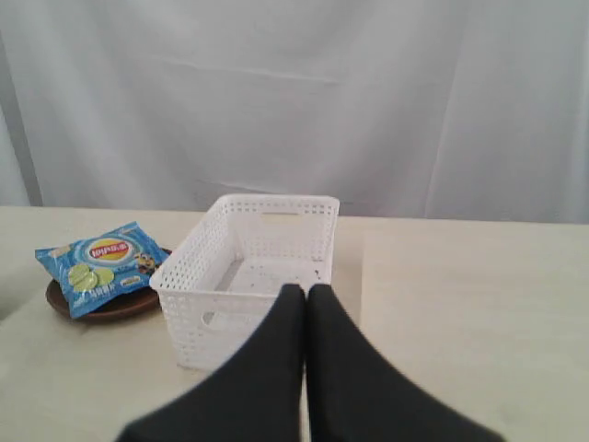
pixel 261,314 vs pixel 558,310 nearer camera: pixel 261,314
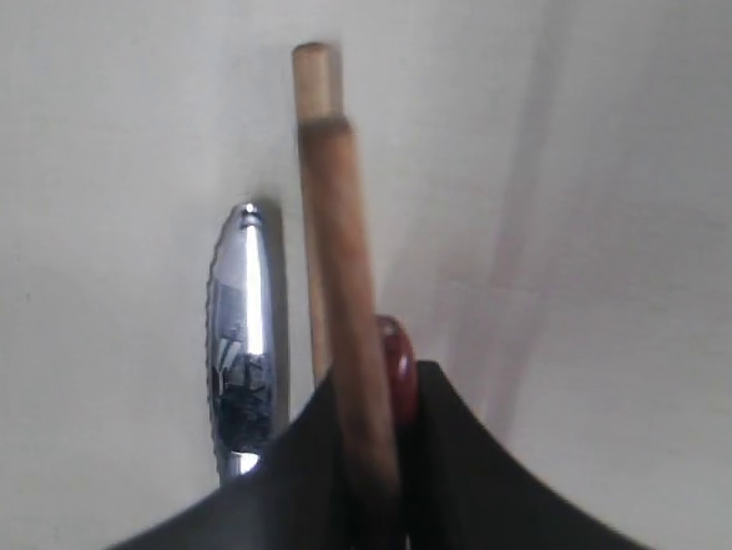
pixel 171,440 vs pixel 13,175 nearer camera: pixel 13,175
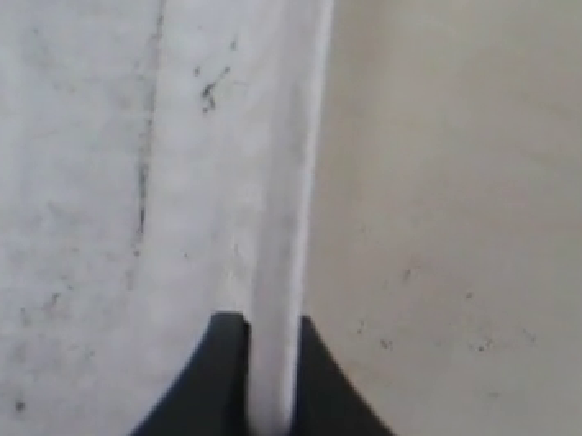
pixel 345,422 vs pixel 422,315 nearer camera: pixel 345,422
